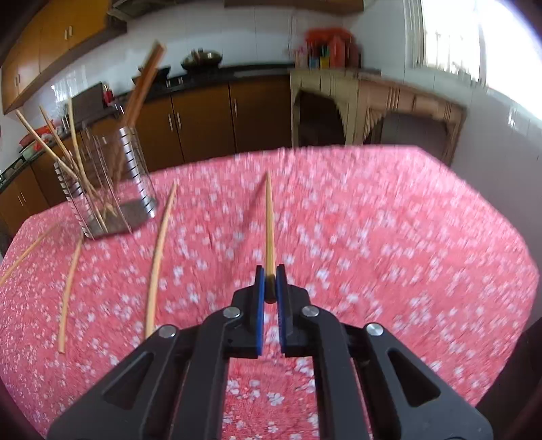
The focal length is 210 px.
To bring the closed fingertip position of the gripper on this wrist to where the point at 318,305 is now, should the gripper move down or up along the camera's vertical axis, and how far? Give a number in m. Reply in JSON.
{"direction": "down", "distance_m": 0.038}

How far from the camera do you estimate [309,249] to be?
0.219 meters

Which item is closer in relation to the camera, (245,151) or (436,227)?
(436,227)

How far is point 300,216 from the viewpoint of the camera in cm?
26.0

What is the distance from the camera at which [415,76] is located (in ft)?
2.920

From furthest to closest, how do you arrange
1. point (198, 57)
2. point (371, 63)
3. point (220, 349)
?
point (371, 63), point (198, 57), point (220, 349)

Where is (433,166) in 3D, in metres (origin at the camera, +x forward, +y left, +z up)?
(0.398, -0.415, 0.140)

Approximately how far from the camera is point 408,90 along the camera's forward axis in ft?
1.814

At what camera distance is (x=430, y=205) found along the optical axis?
0.274 m

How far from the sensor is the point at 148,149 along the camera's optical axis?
3.972ft

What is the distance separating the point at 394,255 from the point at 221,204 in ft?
0.763

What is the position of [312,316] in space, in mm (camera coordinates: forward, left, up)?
(69, -15, -35)

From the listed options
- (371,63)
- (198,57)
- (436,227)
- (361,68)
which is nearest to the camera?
(436,227)

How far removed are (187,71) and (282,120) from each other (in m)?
0.822

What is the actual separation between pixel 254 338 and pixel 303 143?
1.280 m

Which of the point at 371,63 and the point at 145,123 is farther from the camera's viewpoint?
the point at 371,63

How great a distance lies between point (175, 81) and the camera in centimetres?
113.3

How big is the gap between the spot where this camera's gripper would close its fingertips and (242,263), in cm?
8.4

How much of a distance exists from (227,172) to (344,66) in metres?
1.672

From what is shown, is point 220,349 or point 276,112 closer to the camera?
point 220,349

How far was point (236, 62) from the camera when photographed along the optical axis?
141.6cm

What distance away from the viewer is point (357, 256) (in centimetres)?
20.8

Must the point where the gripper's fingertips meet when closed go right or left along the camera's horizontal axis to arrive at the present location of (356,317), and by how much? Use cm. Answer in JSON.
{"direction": "right", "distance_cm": 7.4}

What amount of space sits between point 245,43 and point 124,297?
199.2 centimetres

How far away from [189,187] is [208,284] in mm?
194

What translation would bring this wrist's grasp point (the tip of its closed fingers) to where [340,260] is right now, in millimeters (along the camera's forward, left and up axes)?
(76, -72, -5)

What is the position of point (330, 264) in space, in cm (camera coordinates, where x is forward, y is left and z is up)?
(20.3, -6.1, -4.4)
